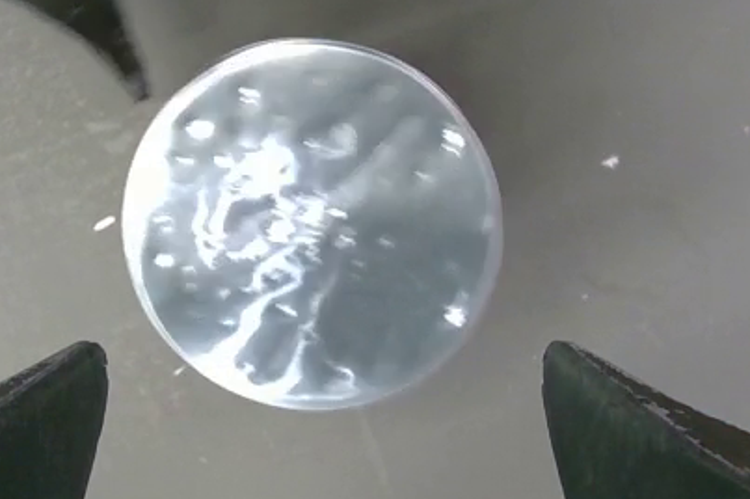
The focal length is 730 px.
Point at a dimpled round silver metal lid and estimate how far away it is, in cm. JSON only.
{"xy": [315, 229], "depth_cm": 16.1}
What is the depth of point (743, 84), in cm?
26.3
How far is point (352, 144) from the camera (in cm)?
15.8
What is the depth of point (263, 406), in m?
0.282
